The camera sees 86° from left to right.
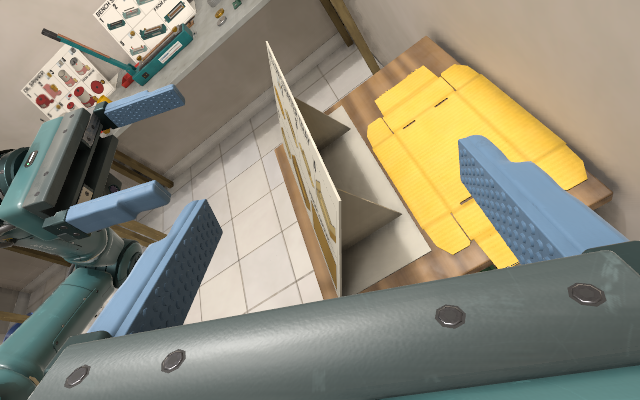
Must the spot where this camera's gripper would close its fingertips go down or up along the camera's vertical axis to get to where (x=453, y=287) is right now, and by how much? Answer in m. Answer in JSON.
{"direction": "down", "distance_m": 0.020}

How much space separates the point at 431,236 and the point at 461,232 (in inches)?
1.78

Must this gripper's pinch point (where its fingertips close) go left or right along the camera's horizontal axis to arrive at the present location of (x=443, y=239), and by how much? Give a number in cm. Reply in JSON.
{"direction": "right", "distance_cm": 18.6}

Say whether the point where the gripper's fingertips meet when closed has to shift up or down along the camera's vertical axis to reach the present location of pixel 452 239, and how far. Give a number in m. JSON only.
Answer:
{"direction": "down", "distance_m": 0.065}

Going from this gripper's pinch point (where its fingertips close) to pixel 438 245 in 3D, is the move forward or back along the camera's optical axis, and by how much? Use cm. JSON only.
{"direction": "forward", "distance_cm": 37.8}

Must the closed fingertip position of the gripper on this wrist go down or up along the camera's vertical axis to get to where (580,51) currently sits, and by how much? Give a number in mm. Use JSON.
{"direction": "up", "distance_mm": 149}

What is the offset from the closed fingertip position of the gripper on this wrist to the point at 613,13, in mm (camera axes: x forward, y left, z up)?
(135, -242, 152)

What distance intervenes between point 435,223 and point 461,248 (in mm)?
58

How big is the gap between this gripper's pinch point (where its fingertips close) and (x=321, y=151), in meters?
0.622

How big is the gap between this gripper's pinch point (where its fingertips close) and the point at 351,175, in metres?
0.540

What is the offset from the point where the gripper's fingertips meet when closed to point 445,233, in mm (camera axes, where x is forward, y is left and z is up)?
(380, -190, -57)

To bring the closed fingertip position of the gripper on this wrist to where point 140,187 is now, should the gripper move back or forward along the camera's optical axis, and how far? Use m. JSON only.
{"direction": "forward", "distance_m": 0.100}

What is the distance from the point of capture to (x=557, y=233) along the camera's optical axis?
83mm

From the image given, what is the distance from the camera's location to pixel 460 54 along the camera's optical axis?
67.5cm

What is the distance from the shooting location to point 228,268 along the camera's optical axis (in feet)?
6.162

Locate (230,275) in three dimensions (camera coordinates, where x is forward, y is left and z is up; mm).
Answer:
(1845, 482, -406)

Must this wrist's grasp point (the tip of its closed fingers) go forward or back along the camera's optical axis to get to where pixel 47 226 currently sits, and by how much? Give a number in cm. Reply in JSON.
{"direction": "forward", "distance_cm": 10.7}

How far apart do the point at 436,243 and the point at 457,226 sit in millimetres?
41

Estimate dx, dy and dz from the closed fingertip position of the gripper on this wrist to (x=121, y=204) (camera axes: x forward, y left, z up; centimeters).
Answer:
(10.1, 15.2, -0.8)

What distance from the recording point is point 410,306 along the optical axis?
0.060m
